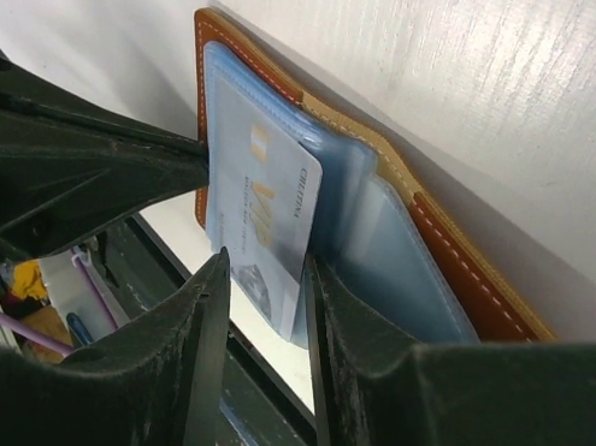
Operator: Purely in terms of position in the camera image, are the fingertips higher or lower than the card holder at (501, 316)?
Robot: higher
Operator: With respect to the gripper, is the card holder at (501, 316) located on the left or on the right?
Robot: right
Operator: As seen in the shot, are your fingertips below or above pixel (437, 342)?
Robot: above
